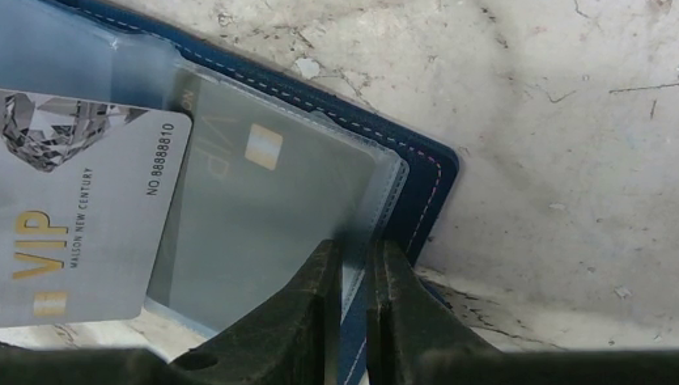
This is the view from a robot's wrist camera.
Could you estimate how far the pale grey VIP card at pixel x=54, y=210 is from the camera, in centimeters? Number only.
15.1
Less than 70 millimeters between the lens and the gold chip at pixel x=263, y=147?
No
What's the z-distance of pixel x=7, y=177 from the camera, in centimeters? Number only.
14.1
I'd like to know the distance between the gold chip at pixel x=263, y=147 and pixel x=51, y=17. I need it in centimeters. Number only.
6.1
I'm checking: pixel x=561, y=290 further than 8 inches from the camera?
No
